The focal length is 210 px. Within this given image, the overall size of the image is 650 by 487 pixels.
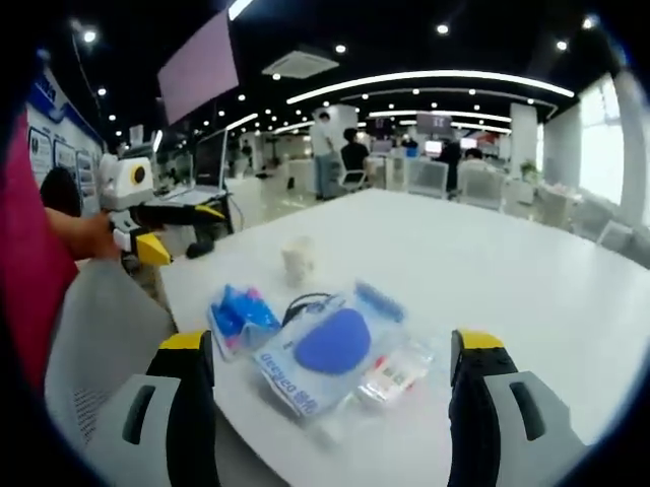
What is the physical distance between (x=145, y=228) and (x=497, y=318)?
0.59 metres

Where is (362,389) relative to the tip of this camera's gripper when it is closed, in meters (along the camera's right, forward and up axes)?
(0.022, 0.052, -0.097)

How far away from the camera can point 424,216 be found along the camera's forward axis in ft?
2.59

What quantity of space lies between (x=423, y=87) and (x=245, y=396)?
566.9cm

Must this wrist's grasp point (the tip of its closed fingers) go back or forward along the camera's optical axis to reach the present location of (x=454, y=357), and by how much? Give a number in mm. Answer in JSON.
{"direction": "back", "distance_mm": 45}

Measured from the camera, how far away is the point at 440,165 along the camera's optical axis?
1950 millimetres

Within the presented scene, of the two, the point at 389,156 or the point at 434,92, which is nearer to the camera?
the point at 389,156

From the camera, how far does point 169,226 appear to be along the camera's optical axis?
256 millimetres

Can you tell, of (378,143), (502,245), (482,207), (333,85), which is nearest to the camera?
(502,245)

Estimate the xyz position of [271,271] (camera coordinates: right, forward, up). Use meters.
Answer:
(-0.134, 0.485, -0.074)

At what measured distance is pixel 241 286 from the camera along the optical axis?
0.43 metres

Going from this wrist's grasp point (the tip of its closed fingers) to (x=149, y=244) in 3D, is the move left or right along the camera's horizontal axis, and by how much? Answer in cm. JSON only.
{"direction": "left", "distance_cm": 18.5}

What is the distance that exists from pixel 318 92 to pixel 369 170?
2.78 meters

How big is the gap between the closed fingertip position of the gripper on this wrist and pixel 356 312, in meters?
0.18

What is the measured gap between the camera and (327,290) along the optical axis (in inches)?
16.14

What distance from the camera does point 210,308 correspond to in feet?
1.12

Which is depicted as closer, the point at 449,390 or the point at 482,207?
the point at 449,390

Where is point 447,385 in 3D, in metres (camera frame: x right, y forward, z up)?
(0.149, 0.196, -0.184)

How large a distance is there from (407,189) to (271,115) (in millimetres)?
4398

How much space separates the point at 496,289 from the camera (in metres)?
0.35

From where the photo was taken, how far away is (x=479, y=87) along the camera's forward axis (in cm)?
298.9

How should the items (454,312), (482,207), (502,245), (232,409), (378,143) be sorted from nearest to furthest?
1. (232,409)
2. (454,312)
3. (502,245)
4. (482,207)
5. (378,143)

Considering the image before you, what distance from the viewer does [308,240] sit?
437 mm

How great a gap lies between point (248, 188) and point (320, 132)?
2.11 metres

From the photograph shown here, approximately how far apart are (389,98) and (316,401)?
20.851 ft

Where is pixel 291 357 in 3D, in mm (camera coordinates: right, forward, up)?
(-46, 236, -146)

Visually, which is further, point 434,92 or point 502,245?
point 434,92
